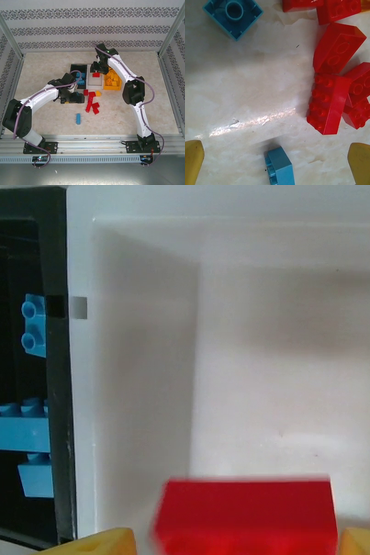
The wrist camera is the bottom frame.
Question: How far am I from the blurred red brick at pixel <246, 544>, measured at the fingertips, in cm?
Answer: around 0.3 centimeters

